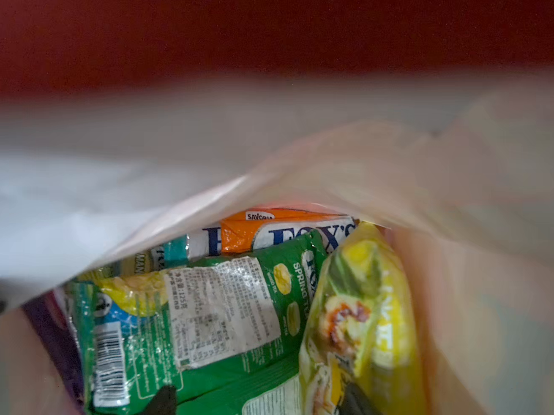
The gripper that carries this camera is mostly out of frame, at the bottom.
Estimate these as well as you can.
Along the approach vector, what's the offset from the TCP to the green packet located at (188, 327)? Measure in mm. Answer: 41 millimeters
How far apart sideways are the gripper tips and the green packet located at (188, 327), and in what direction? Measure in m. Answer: Left by 0.035 meters
